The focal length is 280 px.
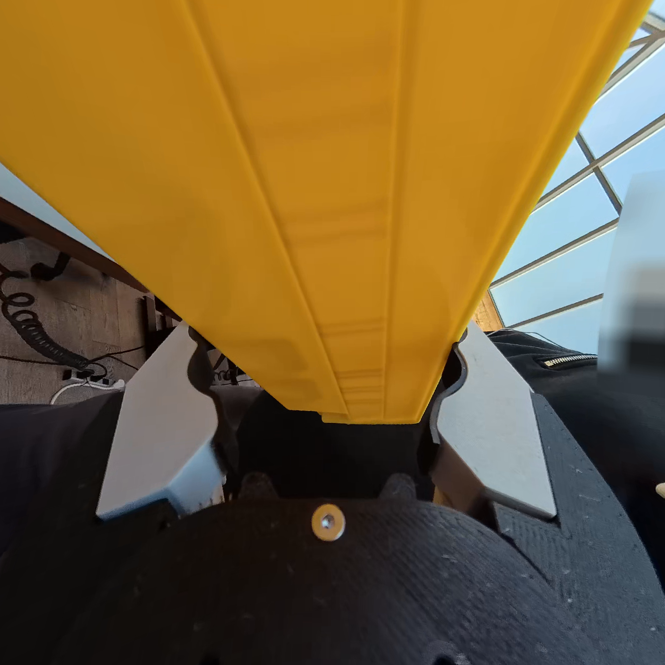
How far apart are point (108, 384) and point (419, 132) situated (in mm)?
1634

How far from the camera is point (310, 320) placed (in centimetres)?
9.6

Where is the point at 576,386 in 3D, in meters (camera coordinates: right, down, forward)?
(0.192, 0.042, 0.219)

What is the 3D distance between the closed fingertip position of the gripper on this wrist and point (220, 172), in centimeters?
9.8

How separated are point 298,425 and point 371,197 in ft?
0.700

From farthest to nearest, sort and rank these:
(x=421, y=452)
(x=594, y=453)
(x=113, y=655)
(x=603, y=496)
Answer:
(x=594, y=453)
(x=421, y=452)
(x=603, y=496)
(x=113, y=655)

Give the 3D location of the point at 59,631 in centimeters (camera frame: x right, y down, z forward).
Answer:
(-4.0, 4.4, 4.1)

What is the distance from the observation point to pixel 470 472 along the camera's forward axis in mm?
62

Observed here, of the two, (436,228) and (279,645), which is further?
(436,228)

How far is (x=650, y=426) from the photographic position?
147 millimetres

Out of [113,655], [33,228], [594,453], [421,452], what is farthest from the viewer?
[33,228]

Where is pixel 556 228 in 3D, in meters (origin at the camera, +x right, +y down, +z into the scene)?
(3.412, -1.581, 4.251)

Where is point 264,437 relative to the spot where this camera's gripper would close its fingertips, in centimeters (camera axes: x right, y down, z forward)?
(-5.9, 10.6, 9.0)

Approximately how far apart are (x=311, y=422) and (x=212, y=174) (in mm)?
209

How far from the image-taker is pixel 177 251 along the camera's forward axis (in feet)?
0.253

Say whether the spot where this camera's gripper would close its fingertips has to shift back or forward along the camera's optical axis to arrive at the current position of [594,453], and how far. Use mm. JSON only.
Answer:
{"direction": "forward", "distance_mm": 38}

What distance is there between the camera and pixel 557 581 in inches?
1.83

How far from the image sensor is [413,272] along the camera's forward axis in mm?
80

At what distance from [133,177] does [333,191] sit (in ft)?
0.146

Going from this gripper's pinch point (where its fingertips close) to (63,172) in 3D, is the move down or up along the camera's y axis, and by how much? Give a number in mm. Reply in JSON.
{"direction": "up", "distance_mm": 21}

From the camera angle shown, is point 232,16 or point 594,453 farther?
point 594,453

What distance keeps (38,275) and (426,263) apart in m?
1.598

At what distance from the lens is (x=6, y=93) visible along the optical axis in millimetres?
51

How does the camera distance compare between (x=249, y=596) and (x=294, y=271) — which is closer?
(x=249, y=596)

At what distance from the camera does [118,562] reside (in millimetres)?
48

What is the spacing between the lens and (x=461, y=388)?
8.5 cm

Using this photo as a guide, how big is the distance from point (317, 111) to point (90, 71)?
3.9 cm
